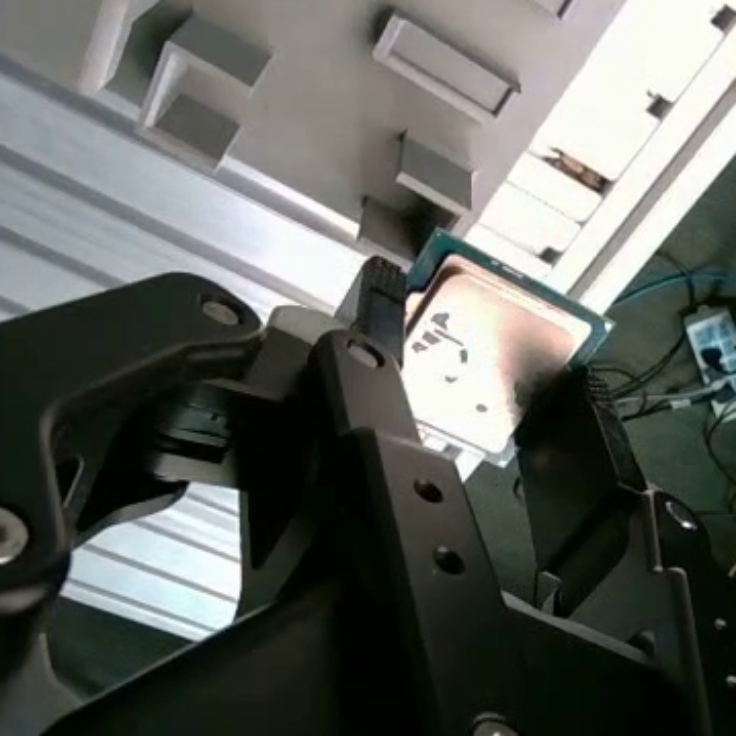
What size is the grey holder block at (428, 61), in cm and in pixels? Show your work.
Actual size ≈ 5.5 cm
Edge pixels: (381, 33), (504, 107)
Size in the image = √((504 − 381)² + (107 − 33)²) = 144 px
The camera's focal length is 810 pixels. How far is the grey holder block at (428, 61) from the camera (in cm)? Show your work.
Distance = focal length × actual size / size in the image = 810 × 5.5 / 144 = 30.9 cm
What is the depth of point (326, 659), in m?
0.073
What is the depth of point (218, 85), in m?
0.326
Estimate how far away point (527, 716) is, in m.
0.068
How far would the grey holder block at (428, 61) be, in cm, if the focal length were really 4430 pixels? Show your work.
Distance = focal length × actual size / size in the image = 4430 × 5.5 / 144 = 169.2 cm
